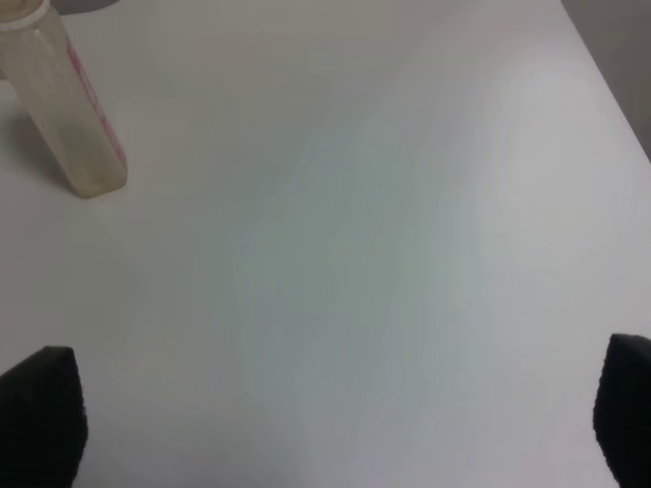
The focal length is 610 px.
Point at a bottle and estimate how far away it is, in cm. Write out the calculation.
Location: (39, 60)
Opposite edges: (27, 109), (88, 80)
Span in the image = sqrt((88 - 27)**2 + (109 - 80)**2) = 68 px
Actual span ~ 4.0 cm
Distance from the camera = focal length * actual span / span in the image = 610 * 4.0 / 68 = 35.9 cm
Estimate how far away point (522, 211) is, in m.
0.42
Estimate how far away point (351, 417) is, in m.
0.34
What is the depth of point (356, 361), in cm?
35.5
